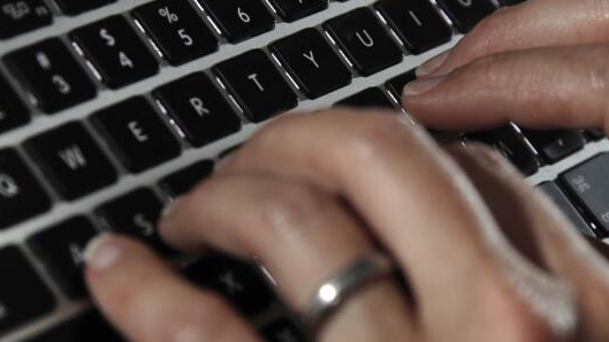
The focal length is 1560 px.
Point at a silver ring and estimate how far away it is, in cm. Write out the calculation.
Pixel: (345, 288)
Opposite edges: (304, 320), (386, 256)
Apparent size = √((386 − 304)² + (320 − 256)²) = 104 px
True size ≈ 2.2 cm
Distance from the camera = focal length × true size ÷ apparent size = 1560 × 2.2 ÷ 104 = 33.0 cm
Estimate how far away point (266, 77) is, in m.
0.404
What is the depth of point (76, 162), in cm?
37.3
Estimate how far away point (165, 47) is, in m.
0.397
